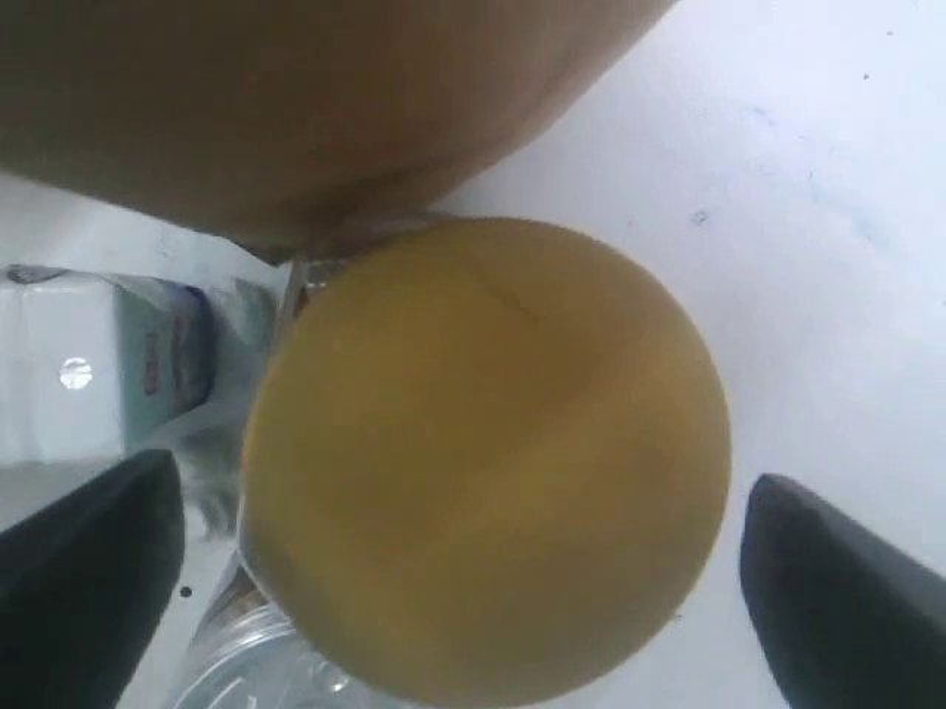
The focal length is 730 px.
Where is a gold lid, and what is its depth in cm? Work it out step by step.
Location: (488, 384)
Opposite edges: (274, 357), (701, 571)
Span in the image = √((701 − 274)² + (571 − 357)²) = 478 px
Physical span ≈ 8.8 cm
Distance = focal length × physical span / span in the image = 730 × 8.8 / 478 = 13.4 cm
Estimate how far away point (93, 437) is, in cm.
17.7
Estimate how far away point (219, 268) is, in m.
0.275
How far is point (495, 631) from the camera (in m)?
0.130
